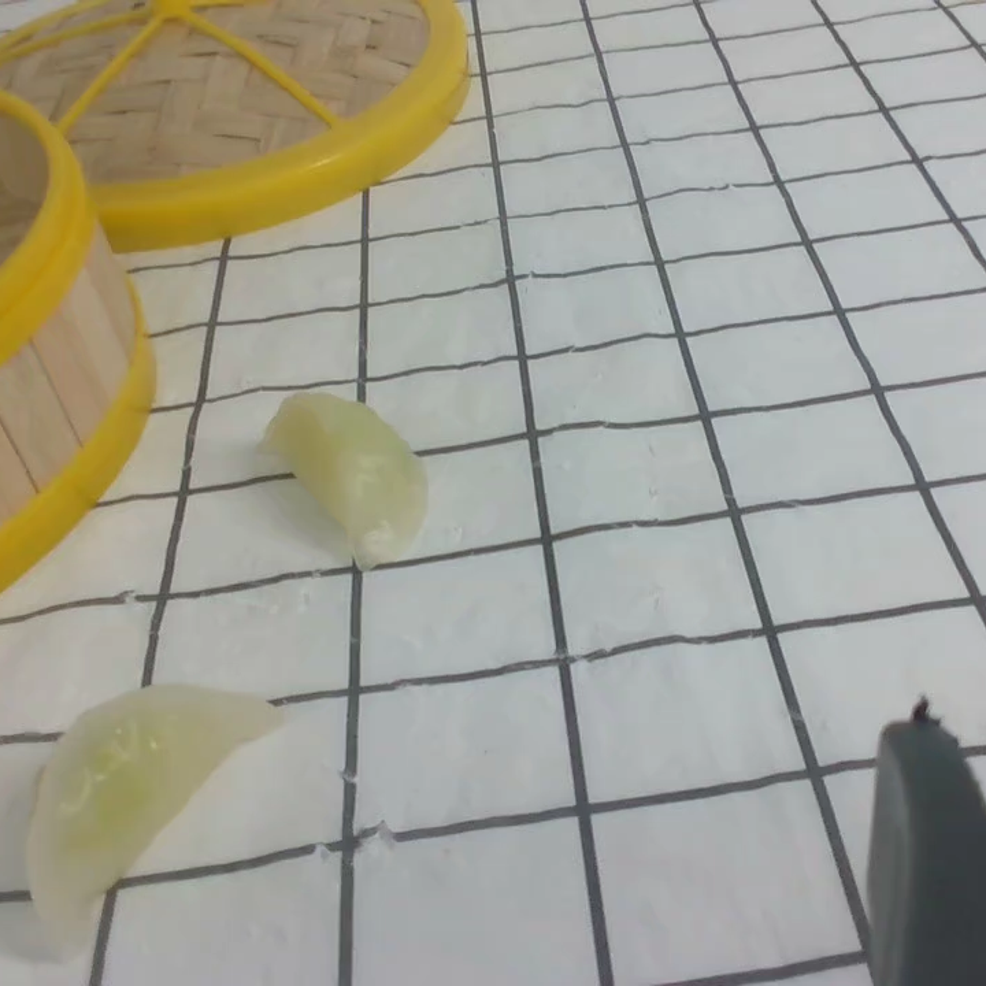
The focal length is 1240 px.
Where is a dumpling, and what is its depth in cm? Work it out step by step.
Location: (151, 741)
Edge pixels: (62, 738), (163, 826)
Apparent span = √((163 - 62)² + (826 - 738)²) = 134 px
Real span ≈ 2.7 cm
Depth = focal length · real span / apparent span = 1240 · 2.7 / 134 = 25.0 cm
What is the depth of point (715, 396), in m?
0.345
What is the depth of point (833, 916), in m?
0.230
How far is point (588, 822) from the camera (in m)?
0.251
